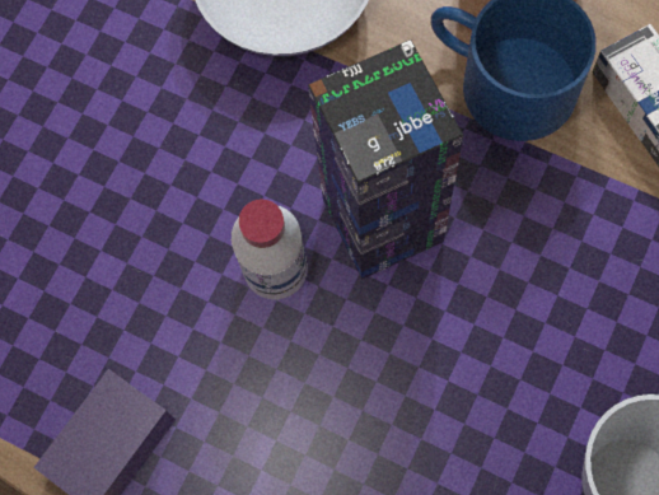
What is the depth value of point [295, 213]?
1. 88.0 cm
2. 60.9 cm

1.

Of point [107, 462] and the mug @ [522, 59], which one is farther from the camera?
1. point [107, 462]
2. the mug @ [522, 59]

2.

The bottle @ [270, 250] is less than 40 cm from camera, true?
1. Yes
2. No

2.

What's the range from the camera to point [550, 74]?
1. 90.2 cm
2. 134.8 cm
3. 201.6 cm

1.

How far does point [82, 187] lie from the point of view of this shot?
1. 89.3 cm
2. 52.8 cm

1.

